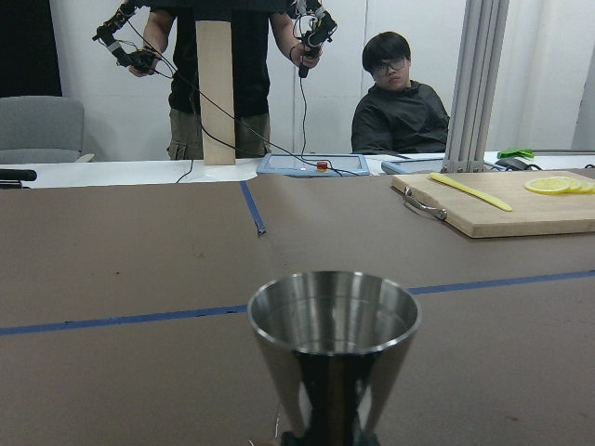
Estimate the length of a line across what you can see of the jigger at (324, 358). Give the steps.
Real span ≈ 5.6 cm
Opposite edges: (264, 358), (403, 358)
Span in the image = 403 − 264 = 139 px
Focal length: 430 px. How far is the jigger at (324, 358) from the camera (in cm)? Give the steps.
Depth = focal length × real span ÷ span in the image = 430 × 5.6 ÷ 139 = 17.3 cm
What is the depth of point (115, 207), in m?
0.574
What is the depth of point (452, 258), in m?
0.438
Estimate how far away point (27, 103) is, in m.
2.012
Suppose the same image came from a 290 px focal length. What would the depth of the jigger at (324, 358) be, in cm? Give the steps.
Depth = focal length × real span ÷ span in the image = 290 × 5.6 ÷ 139 = 11.7 cm
